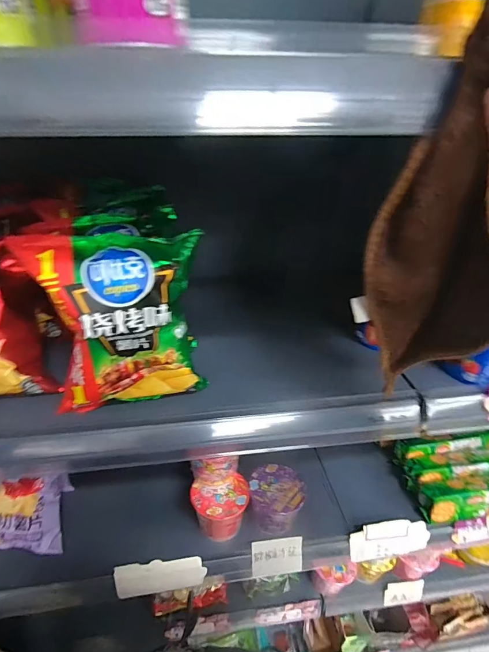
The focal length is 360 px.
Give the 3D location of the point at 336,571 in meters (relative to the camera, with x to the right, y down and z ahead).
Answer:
(0.200, 0.543, 0.750)

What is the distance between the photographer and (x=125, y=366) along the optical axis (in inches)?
13.46

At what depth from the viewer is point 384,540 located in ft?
2.035

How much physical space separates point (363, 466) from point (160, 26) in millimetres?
774

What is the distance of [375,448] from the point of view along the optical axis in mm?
786

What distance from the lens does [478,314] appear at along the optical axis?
12.67 inches

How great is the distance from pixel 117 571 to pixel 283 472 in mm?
320

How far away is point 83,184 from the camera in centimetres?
51.9

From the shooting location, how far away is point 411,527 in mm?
629

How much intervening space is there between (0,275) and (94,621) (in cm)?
75.0

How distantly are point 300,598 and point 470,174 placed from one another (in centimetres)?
89.7

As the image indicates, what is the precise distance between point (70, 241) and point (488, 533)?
2.720 ft

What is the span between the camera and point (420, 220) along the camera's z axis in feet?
0.843

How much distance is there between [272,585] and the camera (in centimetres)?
78.6

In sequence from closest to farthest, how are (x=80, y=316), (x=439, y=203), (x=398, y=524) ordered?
(x=439, y=203)
(x=80, y=316)
(x=398, y=524)

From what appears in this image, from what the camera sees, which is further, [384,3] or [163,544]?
[163,544]

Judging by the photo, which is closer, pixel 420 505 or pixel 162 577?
pixel 162 577

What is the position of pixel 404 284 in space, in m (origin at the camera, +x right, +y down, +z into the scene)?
(0.114, -0.027, 0.274)

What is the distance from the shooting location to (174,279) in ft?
1.107

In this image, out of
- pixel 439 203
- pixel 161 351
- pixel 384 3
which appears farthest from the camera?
pixel 384 3

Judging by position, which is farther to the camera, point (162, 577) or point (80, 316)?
point (162, 577)

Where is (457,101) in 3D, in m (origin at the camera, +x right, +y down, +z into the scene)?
(0.121, -0.126, 0.233)

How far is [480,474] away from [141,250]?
28.97 inches
